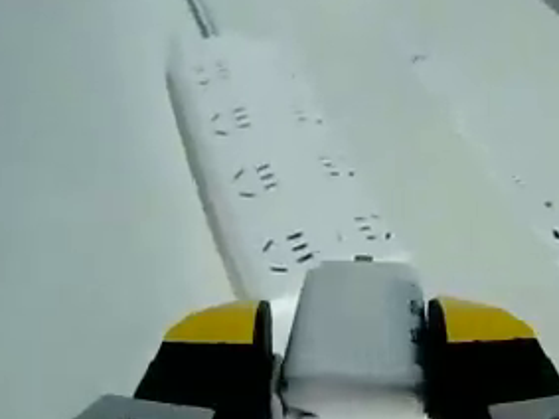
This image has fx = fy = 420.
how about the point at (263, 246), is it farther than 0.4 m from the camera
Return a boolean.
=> false
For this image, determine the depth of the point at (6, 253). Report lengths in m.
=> 0.195 m
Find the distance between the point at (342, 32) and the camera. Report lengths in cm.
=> 38.8 cm
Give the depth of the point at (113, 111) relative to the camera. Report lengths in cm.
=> 26.5 cm
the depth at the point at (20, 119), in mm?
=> 241 mm
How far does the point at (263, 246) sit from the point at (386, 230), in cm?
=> 7.1 cm
